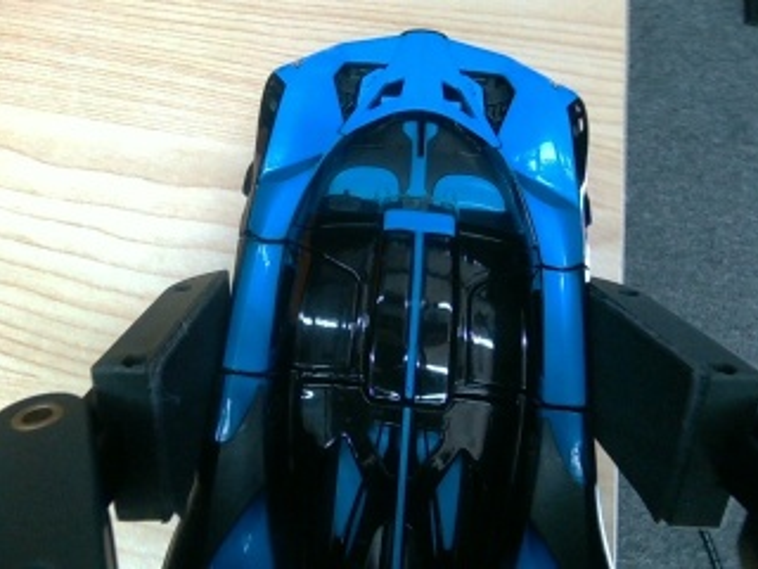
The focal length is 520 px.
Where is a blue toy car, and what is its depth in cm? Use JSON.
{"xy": [403, 458], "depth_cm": 7.8}
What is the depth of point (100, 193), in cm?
16.6
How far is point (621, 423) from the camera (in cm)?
7.8
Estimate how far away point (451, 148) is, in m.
0.091
